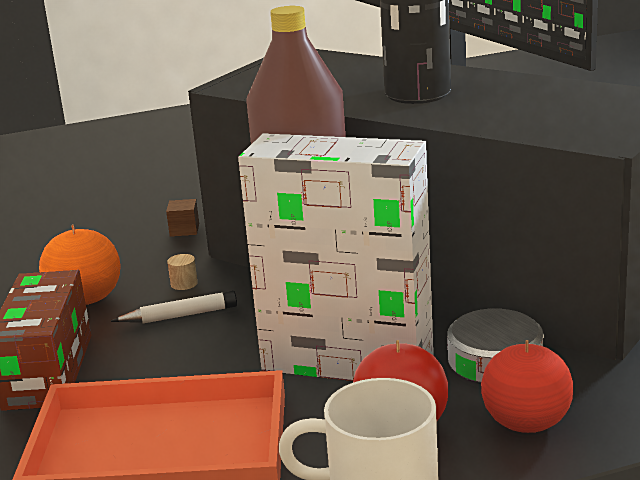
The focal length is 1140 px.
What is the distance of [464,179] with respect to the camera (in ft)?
3.424

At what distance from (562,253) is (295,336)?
24.9cm

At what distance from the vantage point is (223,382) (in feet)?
3.280

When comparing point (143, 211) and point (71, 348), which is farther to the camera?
point (143, 211)

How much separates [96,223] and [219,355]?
1.249 feet

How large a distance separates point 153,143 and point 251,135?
632mm

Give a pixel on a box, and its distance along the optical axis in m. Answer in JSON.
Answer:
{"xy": [336, 249], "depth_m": 0.971}

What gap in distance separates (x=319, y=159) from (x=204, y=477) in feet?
0.893

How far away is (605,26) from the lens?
2.375m

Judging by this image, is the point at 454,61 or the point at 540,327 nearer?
the point at 540,327

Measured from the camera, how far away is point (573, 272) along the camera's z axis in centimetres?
101.5

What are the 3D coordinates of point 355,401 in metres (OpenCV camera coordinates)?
(0.027, 0.125, 0.883)

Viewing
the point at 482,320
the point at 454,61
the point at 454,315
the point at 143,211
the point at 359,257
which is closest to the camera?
the point at 359,257

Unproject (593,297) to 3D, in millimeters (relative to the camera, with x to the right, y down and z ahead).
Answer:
(243, 51, 1013)

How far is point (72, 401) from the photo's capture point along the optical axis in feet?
3.308

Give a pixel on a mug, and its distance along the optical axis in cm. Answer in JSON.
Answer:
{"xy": [372, 418], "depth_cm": 89.4}

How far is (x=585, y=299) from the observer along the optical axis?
101.9cm

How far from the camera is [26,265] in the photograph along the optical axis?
129.9 centimetres

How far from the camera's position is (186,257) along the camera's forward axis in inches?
48.03
